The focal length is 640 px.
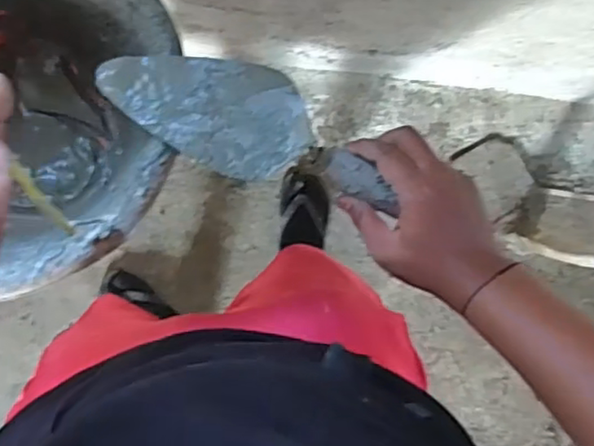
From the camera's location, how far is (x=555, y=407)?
453mm

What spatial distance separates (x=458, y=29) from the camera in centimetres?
92.3

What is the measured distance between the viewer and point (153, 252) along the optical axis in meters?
1.339

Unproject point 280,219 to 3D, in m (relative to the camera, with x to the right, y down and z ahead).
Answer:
(-0.039, -0.014, 1.370)

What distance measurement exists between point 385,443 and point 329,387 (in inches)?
2.26

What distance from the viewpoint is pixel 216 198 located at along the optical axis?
1364mm

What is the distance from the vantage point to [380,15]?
2.927ft

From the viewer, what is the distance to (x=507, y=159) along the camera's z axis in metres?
1.427

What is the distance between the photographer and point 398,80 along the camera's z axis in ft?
4.408

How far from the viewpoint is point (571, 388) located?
0.444 meters

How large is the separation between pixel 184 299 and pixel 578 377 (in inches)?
39.40

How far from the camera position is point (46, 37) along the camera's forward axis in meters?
0.606

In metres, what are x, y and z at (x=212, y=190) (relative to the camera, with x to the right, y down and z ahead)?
(-0.185, -0.076, 1.360)

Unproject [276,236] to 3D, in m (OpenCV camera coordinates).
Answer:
(-0.048, 0.020, 1.366)
